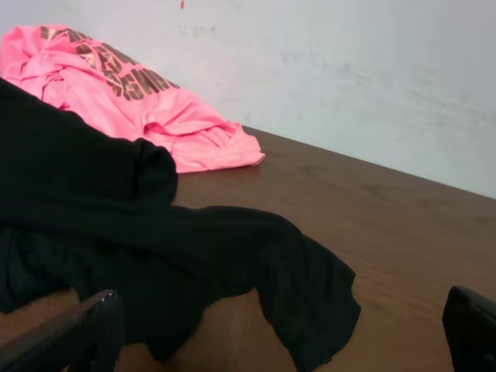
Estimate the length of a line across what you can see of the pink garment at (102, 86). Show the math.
Actual size ~ 39.6 cm
Endpoints: (5, 35), (247, 164)
Size in pixels = sqrt((247 - 5)**2 + (164 - 35)**2) = 274 px
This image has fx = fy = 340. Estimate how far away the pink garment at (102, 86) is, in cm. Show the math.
Distance from the camera = focal length * actual size / size in pixels = 340 * 39.6 / 274 = 49.1 cm
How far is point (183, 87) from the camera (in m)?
0.589
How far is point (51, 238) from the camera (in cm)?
23.1
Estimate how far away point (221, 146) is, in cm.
49.6
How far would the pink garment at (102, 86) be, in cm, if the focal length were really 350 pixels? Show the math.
Distance from the camera = focal length * actual size / size in pixels = 350 * 39.6 / 274 = 50.6 cm
